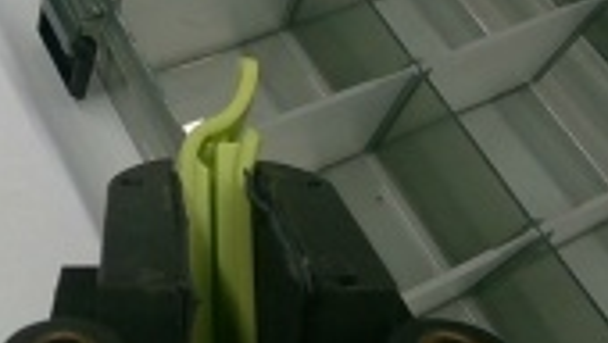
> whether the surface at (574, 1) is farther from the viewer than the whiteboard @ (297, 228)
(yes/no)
This photo doesn't show any whiteboard.
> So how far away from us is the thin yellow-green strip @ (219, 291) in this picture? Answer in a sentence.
Its depth is about 8.7 cm.
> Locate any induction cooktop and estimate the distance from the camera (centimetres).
I can't see the induction cooktop here.
